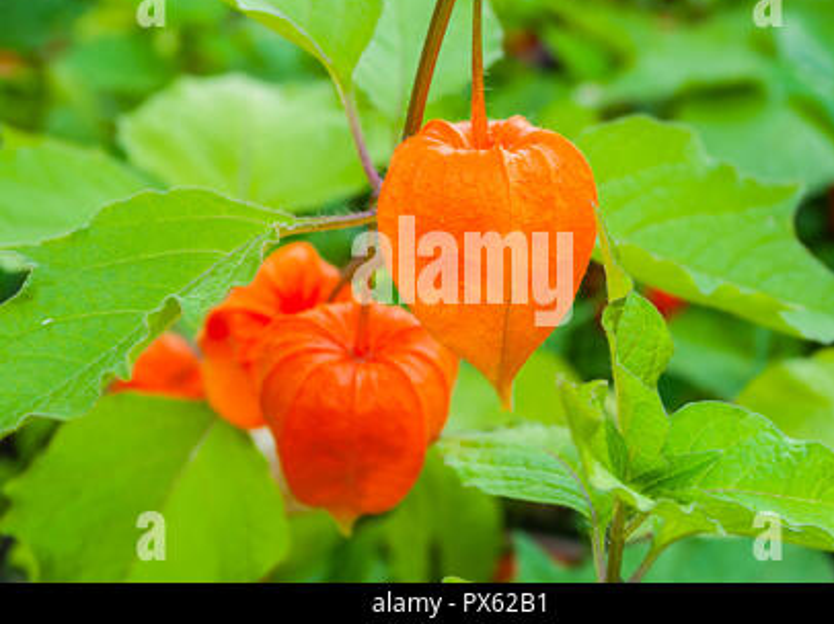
Before the grasp: does the large orange lantern husk @ (487, 206) fit within a 0.09 m grip aperture? (Y/N) -> Y
